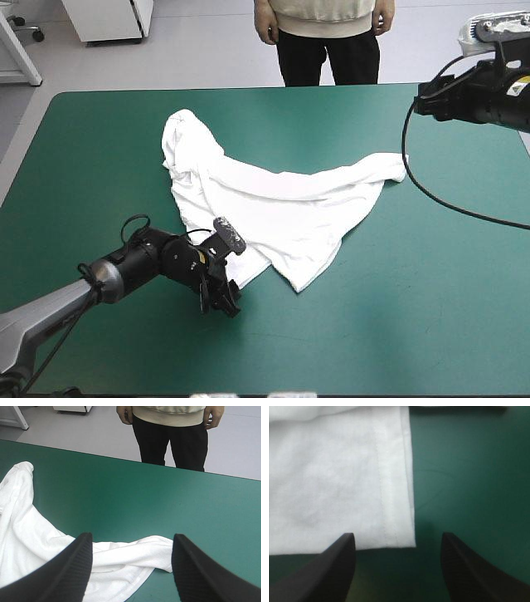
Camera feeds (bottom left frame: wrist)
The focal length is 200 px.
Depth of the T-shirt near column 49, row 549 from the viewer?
507 millimetres

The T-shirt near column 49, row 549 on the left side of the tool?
Yes

